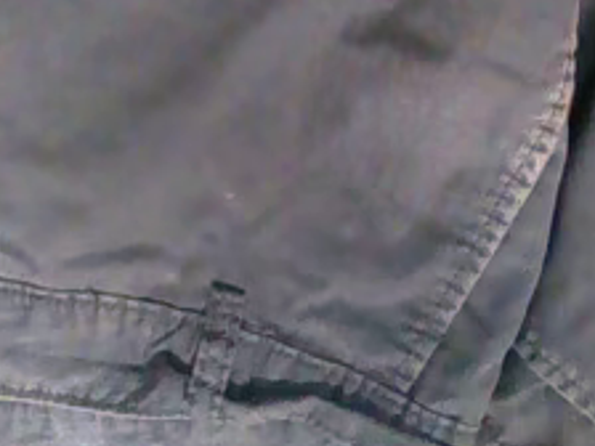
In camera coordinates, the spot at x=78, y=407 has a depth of 0.290 m.
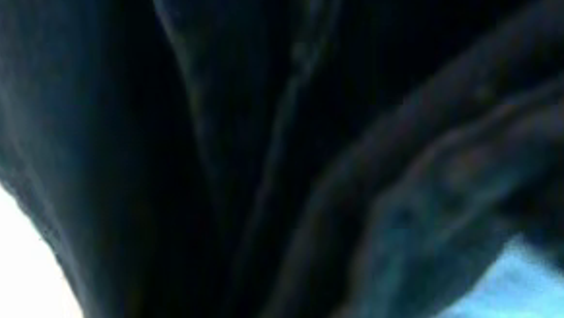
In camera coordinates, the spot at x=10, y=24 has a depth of 0.108 m.
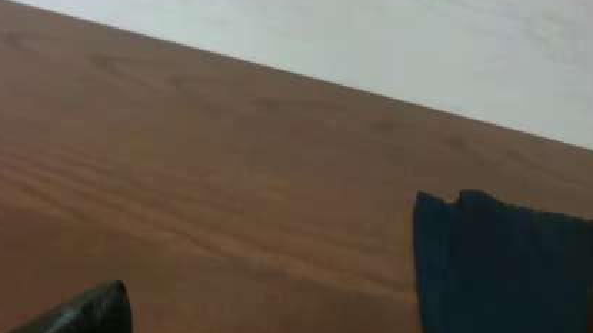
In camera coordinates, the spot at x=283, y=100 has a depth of 0.544 m.
